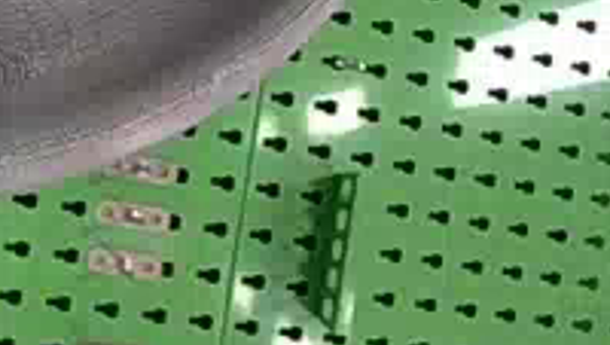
the surface at (337, 90) to the surface at (440, 74) straight line (millimeters) ... 123
more distant of the surface at (300, 83) / the surface at (163, 13) ... surface at (300, 83)
camera-to-surface at (337, 328) distance (millimeters) ... 665
